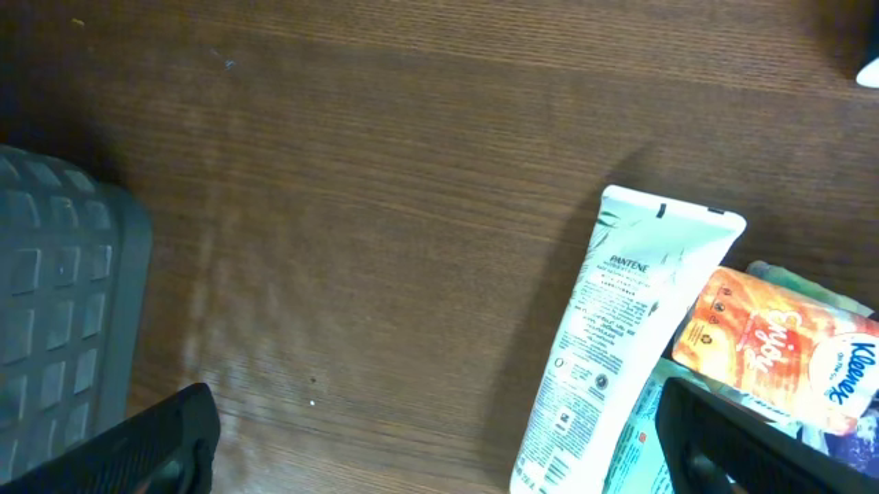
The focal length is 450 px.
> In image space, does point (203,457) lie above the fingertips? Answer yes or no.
no
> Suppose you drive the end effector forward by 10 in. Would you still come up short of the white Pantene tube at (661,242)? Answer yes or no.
no
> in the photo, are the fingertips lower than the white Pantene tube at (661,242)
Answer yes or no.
yes
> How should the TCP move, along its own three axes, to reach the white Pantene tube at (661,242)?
right by 4.5 in, then down by 1.0 in, then forward by 5.4 in
